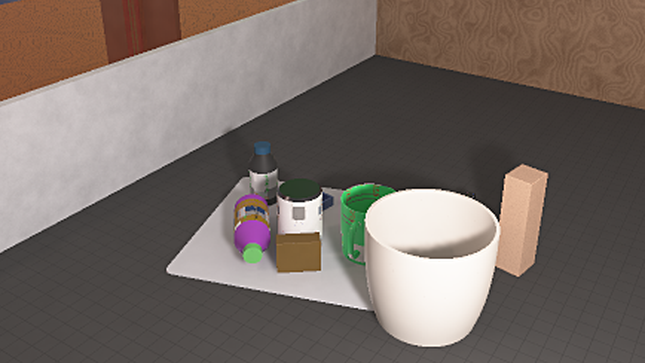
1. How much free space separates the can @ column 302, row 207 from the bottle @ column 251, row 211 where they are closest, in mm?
about 13 millimetres
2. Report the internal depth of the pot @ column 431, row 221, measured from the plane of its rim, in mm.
about 152 millimetres
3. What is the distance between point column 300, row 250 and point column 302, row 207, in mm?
about 67 millimetres
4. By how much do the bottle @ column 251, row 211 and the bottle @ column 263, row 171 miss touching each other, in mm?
about 53 millimetres
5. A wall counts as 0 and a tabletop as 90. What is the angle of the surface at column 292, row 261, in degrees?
about 0°
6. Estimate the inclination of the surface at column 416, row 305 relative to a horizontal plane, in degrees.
about 84°
